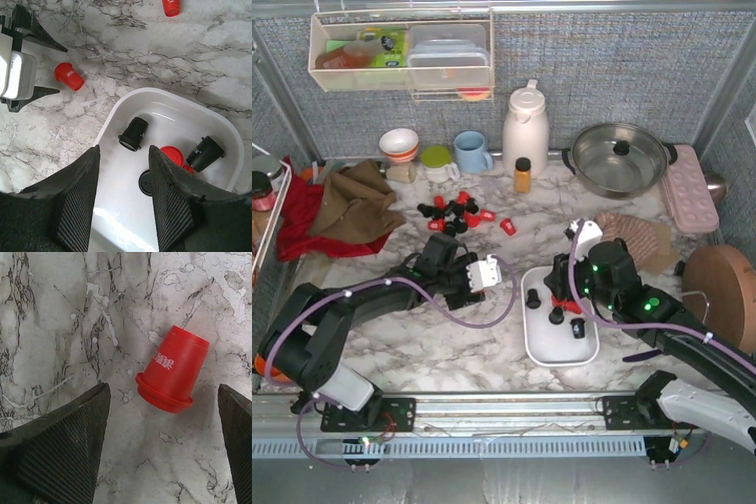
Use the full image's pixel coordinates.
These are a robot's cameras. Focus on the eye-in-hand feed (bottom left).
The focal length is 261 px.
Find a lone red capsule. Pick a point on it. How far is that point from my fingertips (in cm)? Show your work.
Where the fingertips would meet: at (155, 389), depth ≈ 15.0 cm
Lone red capsule: at (172, 372), depth ≈ 13.6 cm
Forward = object depth - fingertip depth = 13.6 - 15.0 = -1.4 cm
Right of the fingertips ≈ 1.0 cm
Down from the fingertips ≈ -1.1 cm
Distance = √(forward² + right² + down²) = √((-1.4)² + 1.0² + (-1.1)²) = 2.0 cm
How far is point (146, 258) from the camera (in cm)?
16.2
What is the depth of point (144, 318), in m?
0.169
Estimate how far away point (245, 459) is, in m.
0.099
